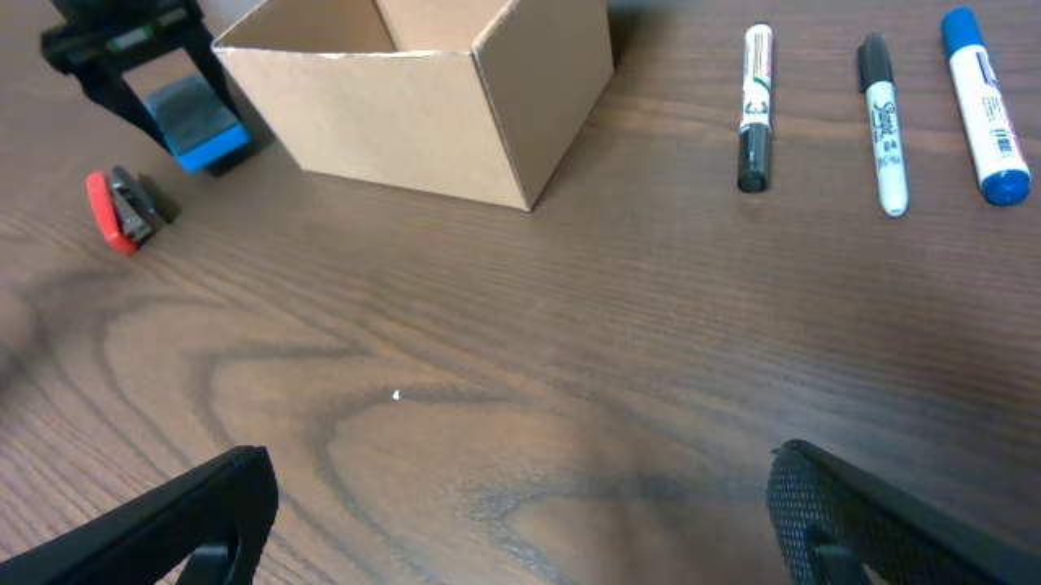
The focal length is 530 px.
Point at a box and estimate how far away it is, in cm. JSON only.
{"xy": [417, 95], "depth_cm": 24.9}
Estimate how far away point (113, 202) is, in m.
0.397
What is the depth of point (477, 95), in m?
0.235
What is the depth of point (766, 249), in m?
0.243
